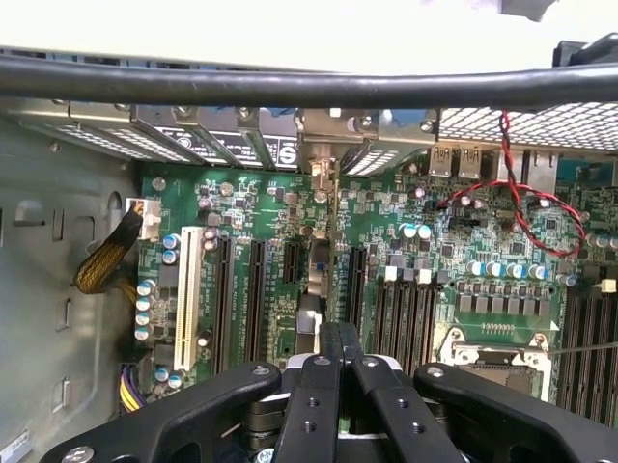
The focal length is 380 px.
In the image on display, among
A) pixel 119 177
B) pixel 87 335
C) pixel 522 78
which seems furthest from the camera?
pixel 119 177

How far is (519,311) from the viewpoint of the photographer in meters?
0.241

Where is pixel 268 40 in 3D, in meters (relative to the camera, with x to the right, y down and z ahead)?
(-0.009, -0.043, 0.083)

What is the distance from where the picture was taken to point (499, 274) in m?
0.239

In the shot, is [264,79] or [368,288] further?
[368,288]

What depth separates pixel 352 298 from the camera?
0.235m

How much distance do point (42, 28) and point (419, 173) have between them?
198mm

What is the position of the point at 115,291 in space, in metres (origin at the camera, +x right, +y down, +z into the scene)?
(-0.114, 0.033, 0.224)

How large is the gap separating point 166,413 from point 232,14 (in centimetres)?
9.1

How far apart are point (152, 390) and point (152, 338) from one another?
3.2 centimetres

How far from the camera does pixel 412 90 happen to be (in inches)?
3.12

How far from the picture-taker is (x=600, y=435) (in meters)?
0.075

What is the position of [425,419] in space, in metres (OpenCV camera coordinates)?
(0.025, 0.040, 0.081)

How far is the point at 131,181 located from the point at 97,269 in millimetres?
85

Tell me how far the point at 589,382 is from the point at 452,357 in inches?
3.74

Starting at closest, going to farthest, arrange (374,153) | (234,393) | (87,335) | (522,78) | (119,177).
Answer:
(522,78) < (234,393) < (374,153) < (87,335) < (119,177)

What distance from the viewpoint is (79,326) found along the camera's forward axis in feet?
0.627

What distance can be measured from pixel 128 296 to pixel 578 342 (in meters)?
0.290

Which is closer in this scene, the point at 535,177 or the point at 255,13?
the point at 255,13

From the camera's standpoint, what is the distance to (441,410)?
10.3 centimetres

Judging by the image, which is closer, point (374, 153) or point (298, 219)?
point (374, 153)

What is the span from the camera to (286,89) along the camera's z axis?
3.23 inches

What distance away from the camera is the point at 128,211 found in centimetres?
19.4
